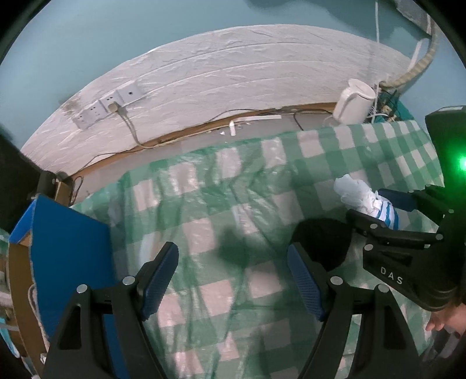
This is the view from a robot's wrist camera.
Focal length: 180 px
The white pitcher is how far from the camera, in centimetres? 45.4 cm
